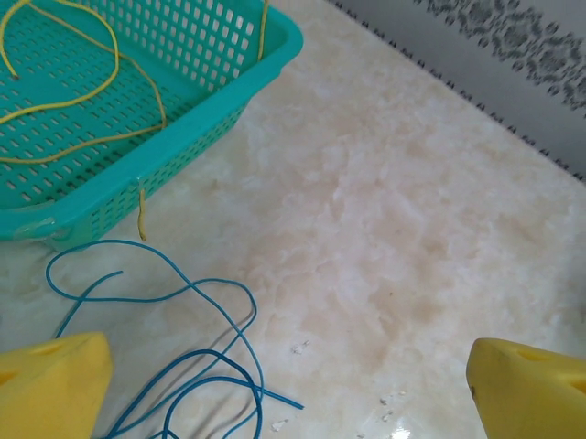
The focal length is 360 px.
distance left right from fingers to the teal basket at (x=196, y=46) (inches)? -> 3.4 inches left
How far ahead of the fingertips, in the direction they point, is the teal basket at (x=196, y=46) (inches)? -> approximately 11.8 inches
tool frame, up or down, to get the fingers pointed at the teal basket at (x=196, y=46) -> up
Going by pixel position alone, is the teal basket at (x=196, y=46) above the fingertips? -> yes
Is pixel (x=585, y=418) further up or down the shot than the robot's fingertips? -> down
